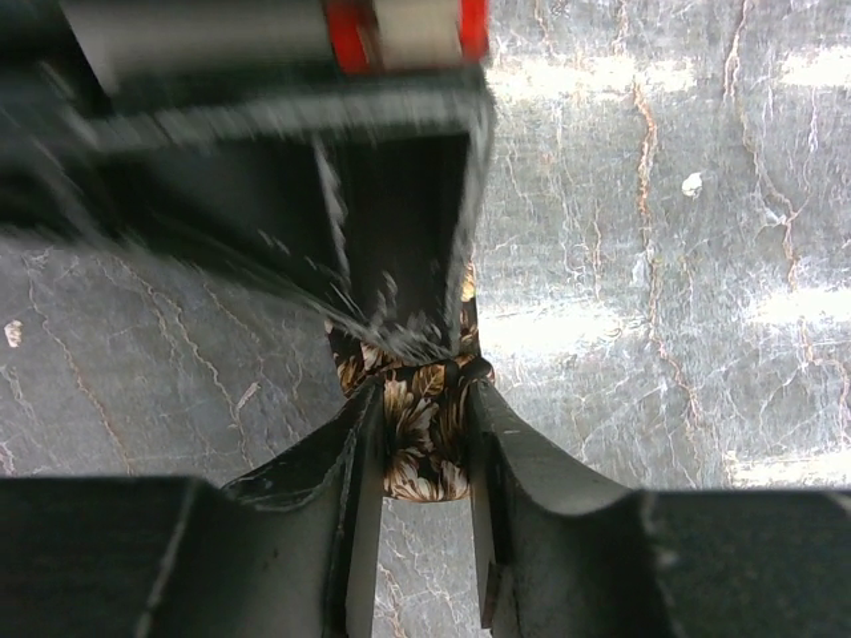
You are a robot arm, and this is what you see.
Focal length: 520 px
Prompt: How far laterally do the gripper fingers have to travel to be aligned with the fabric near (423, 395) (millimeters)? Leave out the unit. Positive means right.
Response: -1

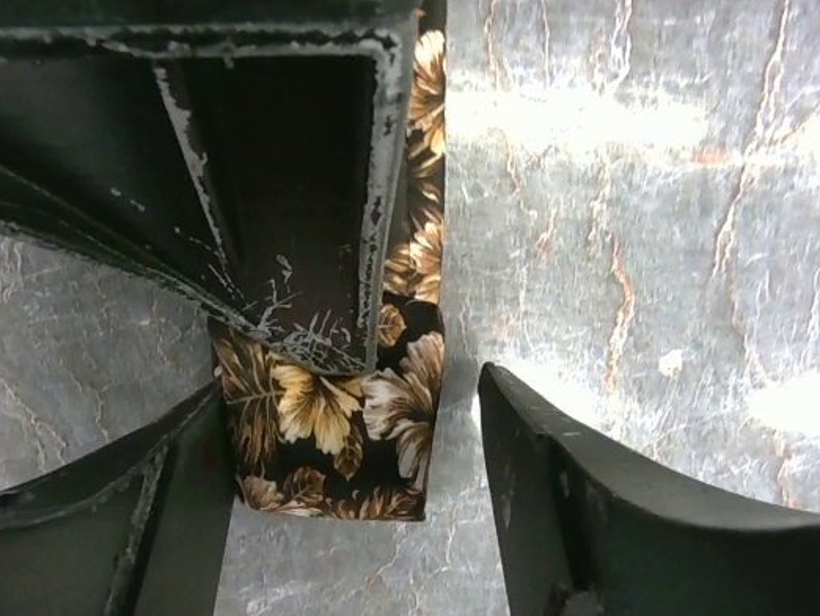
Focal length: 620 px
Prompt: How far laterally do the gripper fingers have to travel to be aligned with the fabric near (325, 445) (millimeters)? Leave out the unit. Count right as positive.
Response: -7

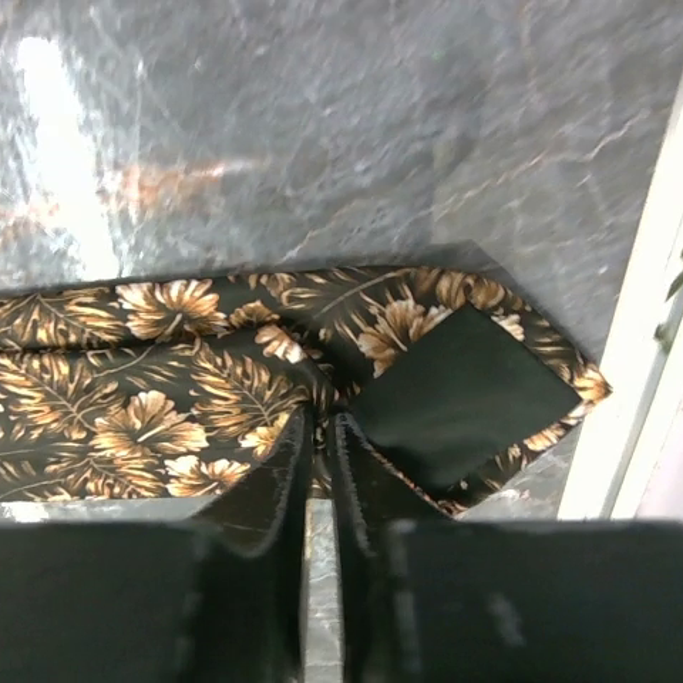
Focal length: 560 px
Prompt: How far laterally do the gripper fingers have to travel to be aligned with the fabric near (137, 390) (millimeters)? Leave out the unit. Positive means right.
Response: -48

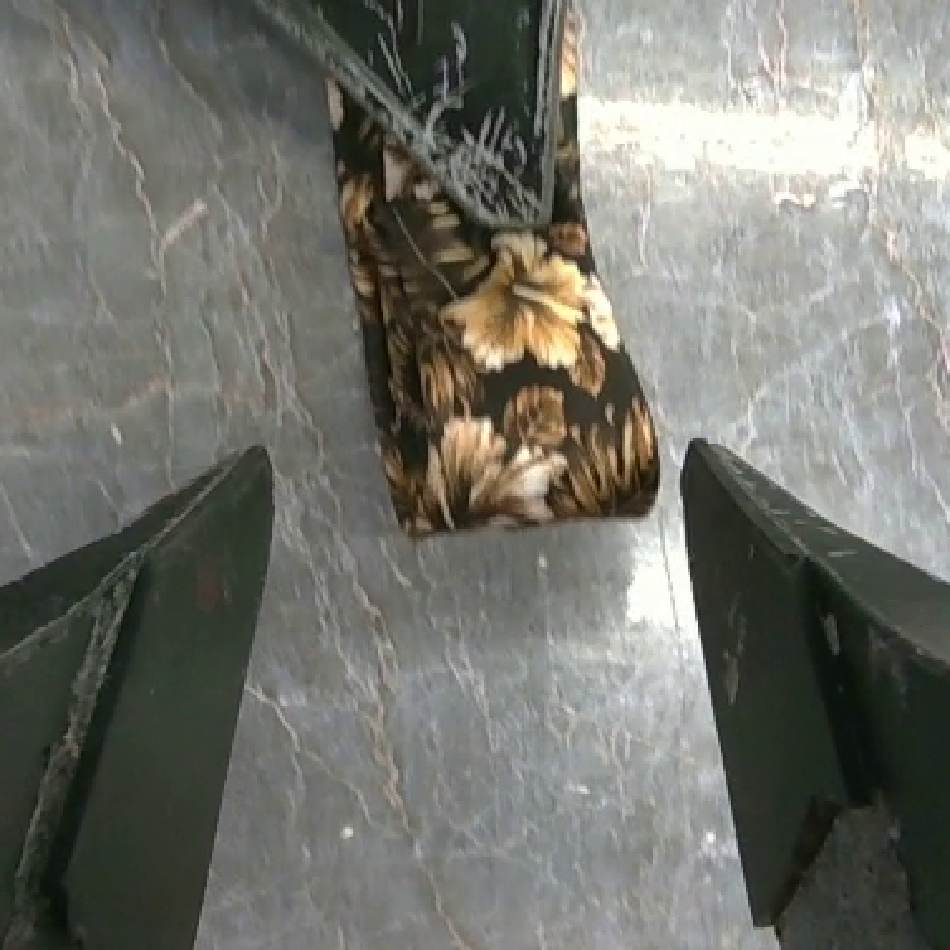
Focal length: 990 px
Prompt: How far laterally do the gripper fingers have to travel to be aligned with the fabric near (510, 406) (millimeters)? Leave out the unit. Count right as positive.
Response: 5

